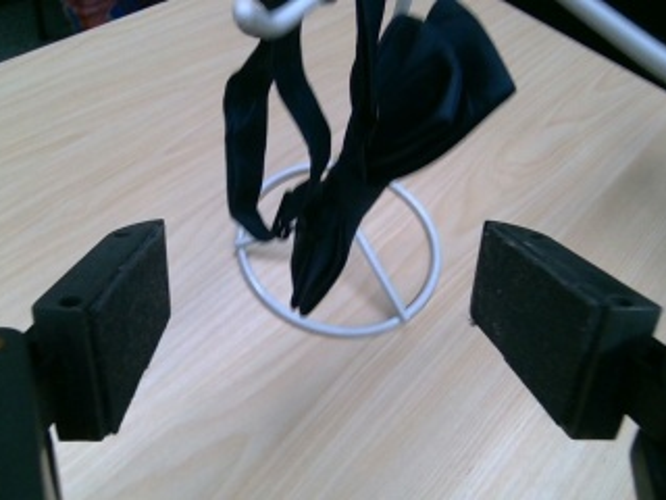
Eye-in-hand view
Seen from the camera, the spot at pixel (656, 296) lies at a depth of 33 centimetres.
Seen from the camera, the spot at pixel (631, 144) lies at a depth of 42 centimetres.
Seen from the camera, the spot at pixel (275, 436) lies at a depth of 24 centimetres.
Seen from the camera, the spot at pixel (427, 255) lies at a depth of 32 centimetres.
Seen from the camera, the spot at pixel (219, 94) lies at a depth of 37 centimetres.
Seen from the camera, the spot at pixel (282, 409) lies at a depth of 25 centimetres.
